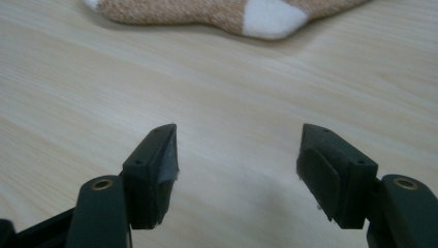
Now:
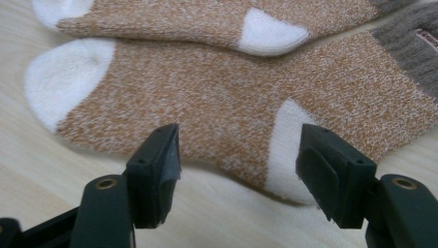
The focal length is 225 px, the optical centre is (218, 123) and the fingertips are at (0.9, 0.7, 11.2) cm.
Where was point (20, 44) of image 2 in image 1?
out of view
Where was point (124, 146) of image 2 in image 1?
[143, 14]
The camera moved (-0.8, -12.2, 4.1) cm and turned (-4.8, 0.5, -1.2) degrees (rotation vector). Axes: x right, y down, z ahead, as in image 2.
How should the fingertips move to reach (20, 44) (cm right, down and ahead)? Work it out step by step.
Match in image 1: out of view, so can't triangulate
Depth by eye ≈ 18.3 cm
Right of the camera ≈ -16.3 cm
Down from the camera ≈ -6.5 cm
From the fingertips = (right, down, depth) − fingertips = (-16.3, -6.5, 18.3) − (0.9, 0.7, 11.2) = (-17.2, -7.2, 7.1) cm
Between the fingers? no
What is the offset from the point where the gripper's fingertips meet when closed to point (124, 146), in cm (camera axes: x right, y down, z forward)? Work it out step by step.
Match in image 1: (143, 14)
Lens distortion: small
Corrected for the turn = (143, 14) rotated by (4.8, -0.5, 1.2) degrees = (140, -12)
Disparity in y = -12 − 146 = -158 px
Pixels from centre = -12 − 123 = -135 px
Depth = (focal length × move down − pixels from centre × move ahead) / disparity = (225 × (-12.2) − (-135) × 4.1) / (-158) = (-2745 − (-553.5)) / (-158) = -2191.5 / (-158) = 13.9 cm
Right of the camera = (x − centre x) × depth / focal length = (124 − 218) × 13.9 / 225 = -5.8 cm
Down from the camera = (y − centre y) × depth / focal length = (146 − 123) × 13.9 / 225 = 1.4 cm
From the fingertips = (right, down, depth) − fingertips = (-5.8, 1.4, 13.9) − (0.9, 0.7, 11.2) = (-6.7, 0.7, 2.7) cm
Between the fingers? no
